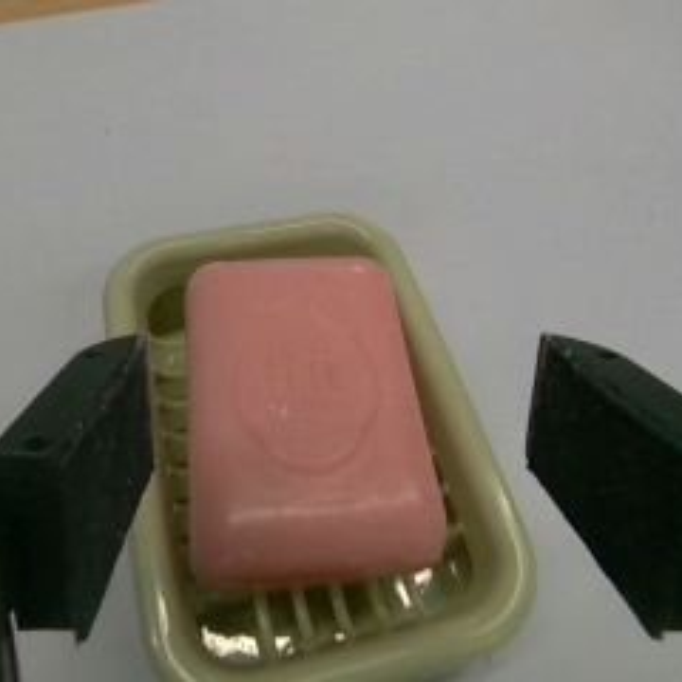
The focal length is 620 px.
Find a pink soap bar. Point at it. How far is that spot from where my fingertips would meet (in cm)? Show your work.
Where the fingertips would meet: pixel (328, 382), depth ≈ 11.4 cm
Pink soap bar: pixel (314, 504), depth ≈ 12.3 cm
Ahead = object depth − fingertip depth = 12.3 − 11.4 = 0.9 cm
Right of the fingertips ≈ -0.2 cm
Down from the fingertips ≈ 2.5 cm
Total distance = √(ahead² + right² + down²) = √(0.9² + (-0.2)² + 2.5²) = 2.7 cm
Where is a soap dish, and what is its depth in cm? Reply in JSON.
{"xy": [402, 626], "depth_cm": 12.6}
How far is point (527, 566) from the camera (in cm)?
13.2
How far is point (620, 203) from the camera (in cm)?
23.3
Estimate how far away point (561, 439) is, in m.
0.092
